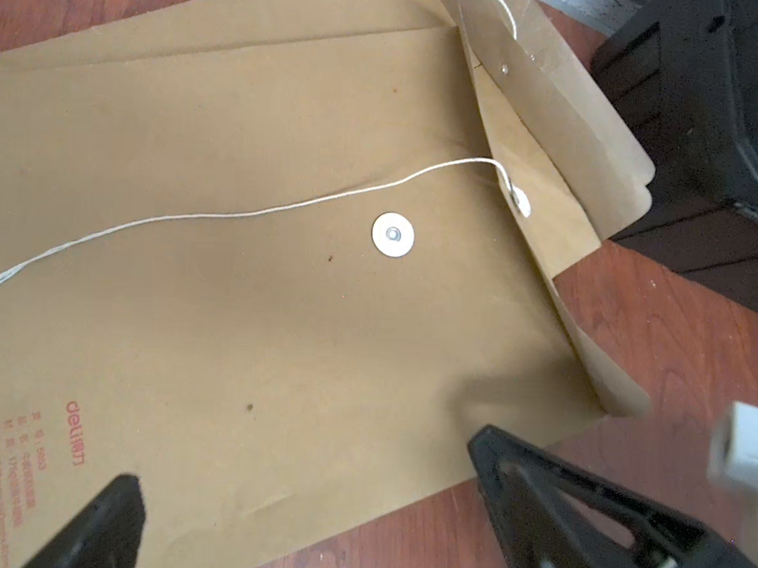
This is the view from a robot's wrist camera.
Question: How far do I need to slide sideways to line up with the white round disc at (393, 234)?
Answer: 38 mm right

Question: How much do the fingers need to go left or right to get in line with the flat brown kraft-paper file bag at (228, 313)?
Answer: 51 mm left

Question: Suppose you drive the end effector forward by 400 mm. Would you still come up short of the white round disc at (393, 234)?
Answer: No

Question: Along the approach axis only, how far from the fingertips to the flat brown kraft-paper file bag at (228, 313)?
Answer: 120 mm

